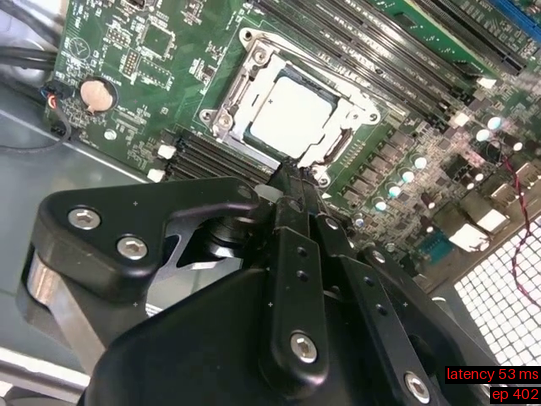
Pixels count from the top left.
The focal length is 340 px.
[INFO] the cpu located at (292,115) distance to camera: 211 millimeters
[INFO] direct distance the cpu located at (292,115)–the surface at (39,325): 171 millimeters
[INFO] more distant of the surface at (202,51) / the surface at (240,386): the surface at (202,51)
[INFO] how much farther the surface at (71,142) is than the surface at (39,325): 151 millimeters
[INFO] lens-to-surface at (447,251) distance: 259 millimeters
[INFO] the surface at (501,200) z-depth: 230 millimeters
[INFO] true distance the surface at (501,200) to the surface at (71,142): 300 millimeters
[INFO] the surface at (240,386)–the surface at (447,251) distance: 247 millimeters
